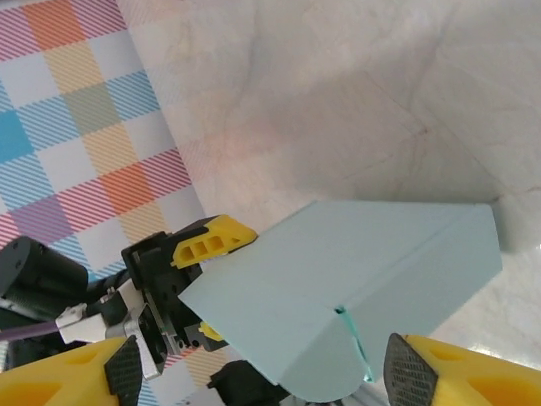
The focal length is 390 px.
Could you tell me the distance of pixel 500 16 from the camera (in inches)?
6.87

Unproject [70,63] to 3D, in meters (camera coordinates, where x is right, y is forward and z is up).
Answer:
(-0.396, 0.762, 0.276)

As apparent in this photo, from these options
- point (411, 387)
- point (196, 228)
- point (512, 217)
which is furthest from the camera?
point (196, 228)

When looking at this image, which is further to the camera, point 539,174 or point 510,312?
point 510,312

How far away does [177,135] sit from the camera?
2.451 ft

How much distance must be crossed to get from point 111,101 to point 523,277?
78.2 cm

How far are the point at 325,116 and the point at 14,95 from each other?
68.1 centimetres

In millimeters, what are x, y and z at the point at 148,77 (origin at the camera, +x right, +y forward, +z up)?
(-236, 754, 243)

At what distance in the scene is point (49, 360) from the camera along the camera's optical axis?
0.075 m

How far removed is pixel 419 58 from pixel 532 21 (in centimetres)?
5.9

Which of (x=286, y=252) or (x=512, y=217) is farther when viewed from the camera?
(x=286, y=252)

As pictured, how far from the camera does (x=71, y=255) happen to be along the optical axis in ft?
2.517

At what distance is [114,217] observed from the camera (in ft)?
2.625

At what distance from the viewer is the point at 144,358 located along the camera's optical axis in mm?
250

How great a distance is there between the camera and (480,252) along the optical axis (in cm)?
20.6

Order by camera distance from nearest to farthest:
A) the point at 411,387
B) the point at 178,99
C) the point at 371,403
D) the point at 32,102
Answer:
the point at 411,387
the point at 371,403
the point at 178,99
the point at 32,102

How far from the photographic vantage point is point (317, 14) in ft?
0.898

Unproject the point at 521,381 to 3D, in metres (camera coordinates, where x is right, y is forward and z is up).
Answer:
(0.043, 0.068, -0.031)

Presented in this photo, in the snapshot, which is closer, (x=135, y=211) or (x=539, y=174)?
(x=539, y=174)

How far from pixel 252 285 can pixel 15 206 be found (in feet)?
2.254

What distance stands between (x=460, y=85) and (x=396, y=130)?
0.055 metres

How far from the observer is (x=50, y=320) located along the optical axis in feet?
0.984

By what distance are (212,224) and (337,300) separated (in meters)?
0.146
